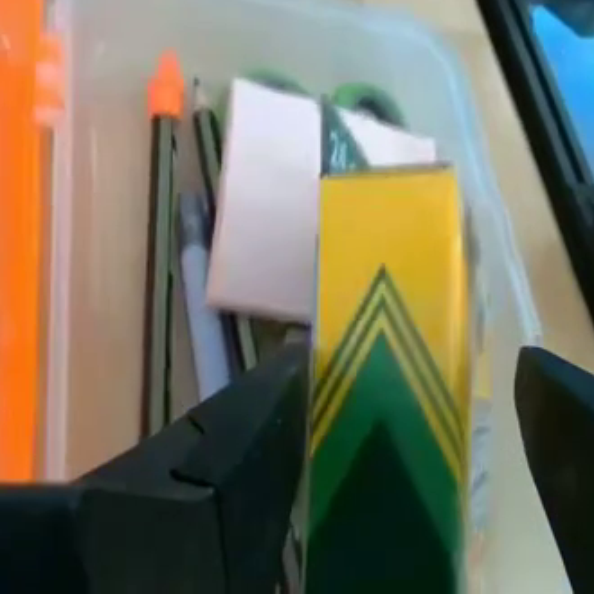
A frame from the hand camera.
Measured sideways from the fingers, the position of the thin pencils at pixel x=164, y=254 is 0.067 m to the left.
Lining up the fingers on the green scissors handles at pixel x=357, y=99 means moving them 0.012 m to the left and 0.043 m up.
